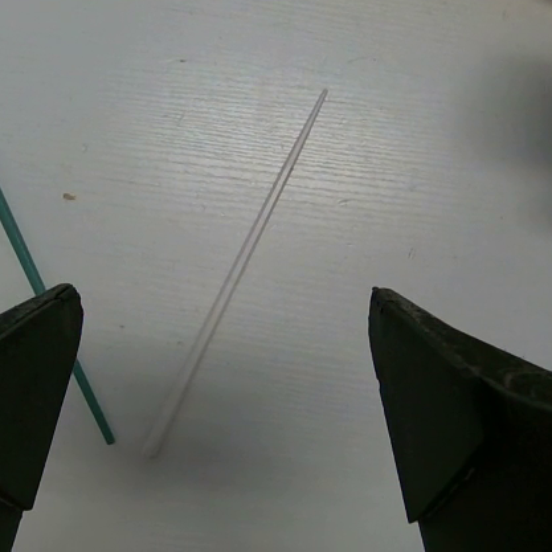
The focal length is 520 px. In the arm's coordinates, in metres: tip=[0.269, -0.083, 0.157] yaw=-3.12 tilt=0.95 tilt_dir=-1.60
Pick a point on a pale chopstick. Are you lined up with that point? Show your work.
Pale chopstick: at (249, 249)
Where the gripper would land if it went straight down: (216, 284)
Offset right in the picture ≈ 0.019 m
Offset up in the picture ≈ 0.020 m
Picture right, in the arm's axes = (cos(yaw), sin(yaw)) = (cos(-3.12), sin(-3.12)) = (-1.000, -0.022)
Picture up, in the arm's axes = (-sin(yaw), cos(yaw)) = (0.022, -1.000)
Move = offset right · picture right + offset up · picture up = 0.019 · (-1.000, -0.022) + 0.020 · (0.022, -1.000) = (-0.019, -0.020) m
Goal = tip + move = (0.269, -0.083) + (-0.019, -0.020) = (0.250, -0.103) m
Distance to move = √((-0.019)² + (-0.020)²) = 0.028 m
Lined up (within 0.02 m)? 0.028 ≥ 0.02, so no
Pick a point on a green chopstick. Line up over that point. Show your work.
Green chopstick: at (15, 228)
Where the gripper would land if it went straight down: (216, 284)
Offset right in the picture ≈ -0.114 m
Offset up in the picture ≈ 0.031 m
Picture right, in the arm's axes = (cos(yaw), sin(yaw)) = (cos(-3.12), sin(-3.12)) = (-1.000, -0.022)
Picture up, in the arm's axes = (-sin(yaw), cos(yaw)) = (0.022, -1.000)
Move = offset right · picture right + offset up · picture up = -0.114 · (-1.000, -0.022) + 0.031 · (0.022, -1.000) = (0.115, -0.028) m
Goal = tip + move = (0.269, -0.083) + (0.115, -0.028) = (0.384, -0.111) m
Distance to move = √(0.115² + (-0.028)²) = 0.118 m
Already lined up (within 0.02 m)? 0.118 ≥ 0.02, so no
